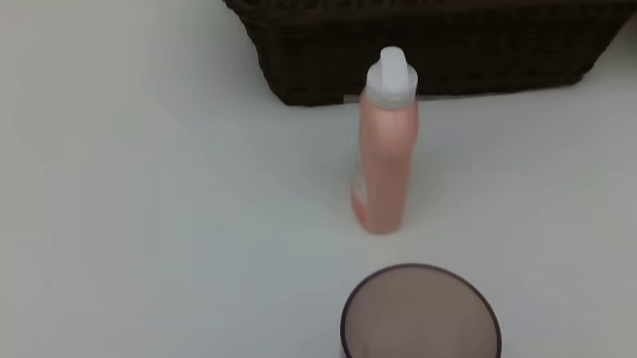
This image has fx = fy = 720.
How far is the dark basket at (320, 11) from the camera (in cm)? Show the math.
Real span: about 25.3 cm
Edges: (241, 19), (628, 19)
Apparent span = 628 - 241 = 387 px
Depth = focal length * real span / apparent span = 720 * 25.3 / 387 = 47.1 cm
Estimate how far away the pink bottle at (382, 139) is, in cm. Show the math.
Real span: about 3.2 cm
Edges: (359, 137), (415, 143)
Apparent span = sqrt((415 - 359)^2 + (143 - 137)^2) = 56 px
Depth = focal length * real span / apparent span = 720 * 3.2 / 56 = 41.1 cm
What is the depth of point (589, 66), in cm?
52.3
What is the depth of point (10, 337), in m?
0.417
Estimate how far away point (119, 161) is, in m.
0.499
